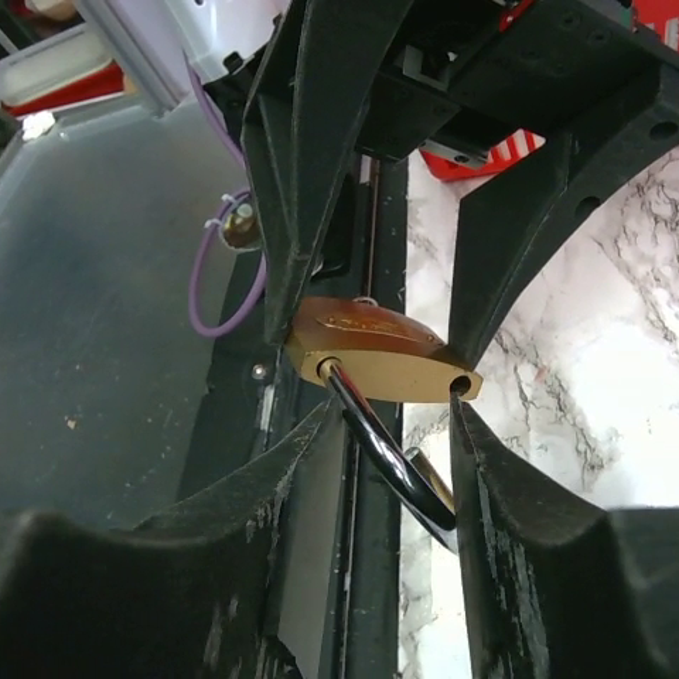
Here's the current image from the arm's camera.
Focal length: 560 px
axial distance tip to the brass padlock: 3.1cm.
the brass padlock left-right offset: 0.2cm to the left.
